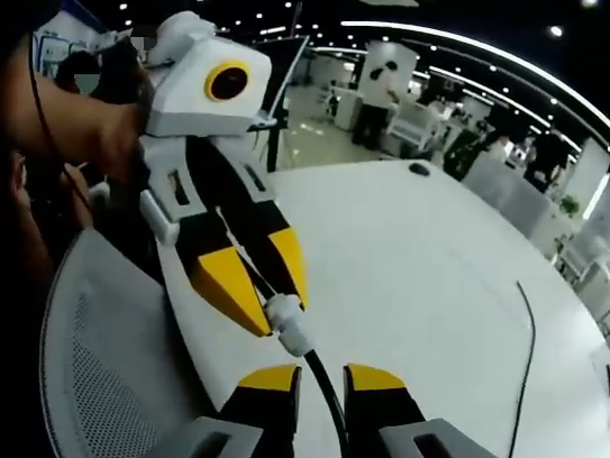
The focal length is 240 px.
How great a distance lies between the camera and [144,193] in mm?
98

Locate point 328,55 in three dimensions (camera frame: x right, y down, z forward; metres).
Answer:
(0.520, -4.258, 4.653)

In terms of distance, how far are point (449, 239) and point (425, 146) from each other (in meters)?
2.615

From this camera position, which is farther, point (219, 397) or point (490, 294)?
point (490, 294)

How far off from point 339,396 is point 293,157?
103.70 inches

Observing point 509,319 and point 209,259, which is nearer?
point 209,259

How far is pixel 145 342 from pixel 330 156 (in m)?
2.895

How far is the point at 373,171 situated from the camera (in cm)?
79.0

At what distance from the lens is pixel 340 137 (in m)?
3.626

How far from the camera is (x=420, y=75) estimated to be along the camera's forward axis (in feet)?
15.092

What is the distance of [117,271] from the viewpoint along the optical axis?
22.8cm

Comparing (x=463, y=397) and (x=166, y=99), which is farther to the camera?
(x=463, y=397)

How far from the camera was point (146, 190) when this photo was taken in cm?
10.0

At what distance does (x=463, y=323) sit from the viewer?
34.4cm

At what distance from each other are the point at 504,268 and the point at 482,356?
14.19 inches

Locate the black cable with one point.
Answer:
(330, 403)

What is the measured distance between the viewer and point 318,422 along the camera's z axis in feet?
0.680

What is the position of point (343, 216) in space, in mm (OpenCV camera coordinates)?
(87, -30, 537)
